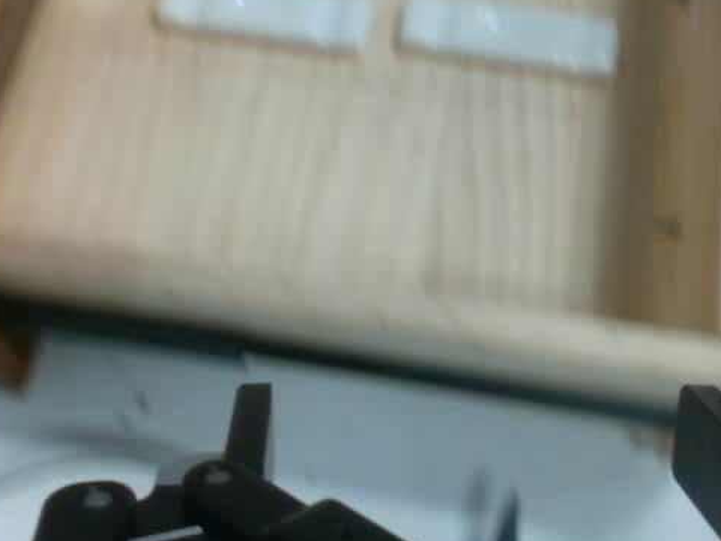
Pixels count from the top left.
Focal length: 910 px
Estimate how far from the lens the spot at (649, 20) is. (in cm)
50.4
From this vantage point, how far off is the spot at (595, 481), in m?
0.413
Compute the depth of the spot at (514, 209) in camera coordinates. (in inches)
18.1
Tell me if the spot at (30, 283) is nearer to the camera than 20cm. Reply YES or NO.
NO
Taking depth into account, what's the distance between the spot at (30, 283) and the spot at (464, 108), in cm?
24.7
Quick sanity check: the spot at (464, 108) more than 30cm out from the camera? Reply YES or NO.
YES
